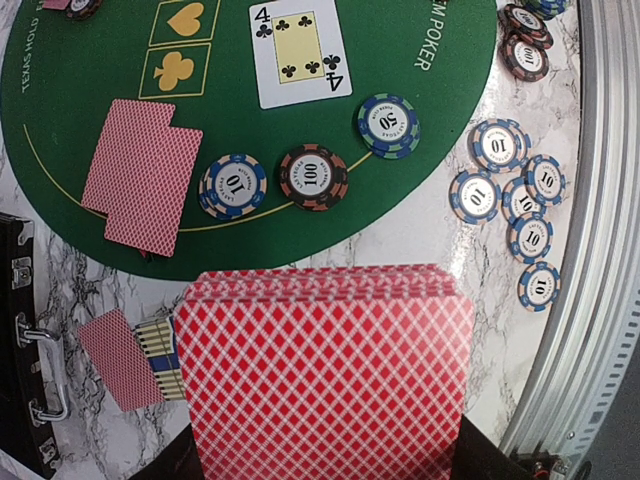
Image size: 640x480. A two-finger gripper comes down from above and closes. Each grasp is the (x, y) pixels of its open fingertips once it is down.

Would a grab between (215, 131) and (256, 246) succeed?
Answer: Yes

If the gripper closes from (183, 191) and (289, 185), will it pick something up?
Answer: No

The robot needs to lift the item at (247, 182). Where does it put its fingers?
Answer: [[221, 145], [245, 231]]

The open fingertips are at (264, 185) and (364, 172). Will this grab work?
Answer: No

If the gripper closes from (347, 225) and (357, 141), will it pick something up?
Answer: No

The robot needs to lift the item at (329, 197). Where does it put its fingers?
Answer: [[265, 146], [363, 212]]

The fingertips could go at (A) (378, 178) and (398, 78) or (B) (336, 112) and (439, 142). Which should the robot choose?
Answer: B

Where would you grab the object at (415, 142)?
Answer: [[356, 153], [417, 104]]

